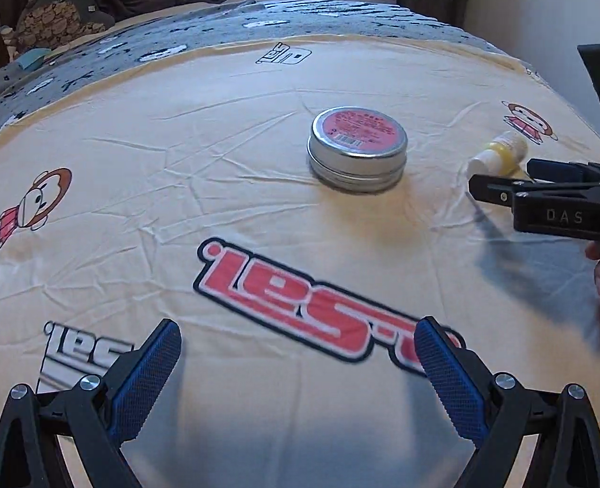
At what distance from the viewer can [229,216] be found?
0.557 feet

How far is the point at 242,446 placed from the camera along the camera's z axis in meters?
0.095

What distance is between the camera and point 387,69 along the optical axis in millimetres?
326

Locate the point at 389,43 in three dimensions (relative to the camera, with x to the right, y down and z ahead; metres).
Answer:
(0.159, -0.353, 0.412)

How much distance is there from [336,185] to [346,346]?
0.341 feet

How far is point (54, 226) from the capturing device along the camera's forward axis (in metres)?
0.171

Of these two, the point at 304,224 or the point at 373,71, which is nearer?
the point at 304,224

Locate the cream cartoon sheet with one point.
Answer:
(204, 181)

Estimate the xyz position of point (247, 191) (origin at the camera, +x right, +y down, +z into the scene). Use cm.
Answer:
(-3.4, -3.4, 18.3)

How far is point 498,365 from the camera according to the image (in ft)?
0.372

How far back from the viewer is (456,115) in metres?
0.261

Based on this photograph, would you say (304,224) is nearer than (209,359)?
No

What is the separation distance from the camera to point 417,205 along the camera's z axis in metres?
0.178

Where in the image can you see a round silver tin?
(357,150)

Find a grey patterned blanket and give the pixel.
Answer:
[61,71]

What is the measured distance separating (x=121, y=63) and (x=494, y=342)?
2.082ft

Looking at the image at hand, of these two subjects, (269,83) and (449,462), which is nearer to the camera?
(449,462)

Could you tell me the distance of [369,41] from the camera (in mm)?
409

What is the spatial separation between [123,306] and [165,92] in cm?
27.3

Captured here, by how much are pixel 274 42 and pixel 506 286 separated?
0.436m
